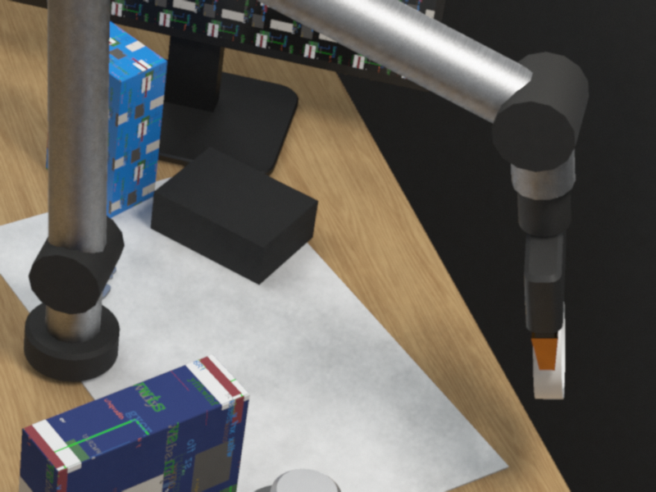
Operator: distance the box @ [234, 215] and the spot at [416, 454]
[m] Round it. Leave out the unit.
Robot: 0.3
Operator: distance the spot at [300, 224] and the spot at [457, 93]
[m] Round it. Leave out the unit.
Robot: 0.5
Operator: distance the spot at [521, 362] and the spot at [505, 442]
[m] Round it. Leave out the unit.
Robot: 0.8
Operator: distance the spot at [34, 12] and the spot at [229, 220]
[m] Round it. Leave out the unit.
Robot: 0.5
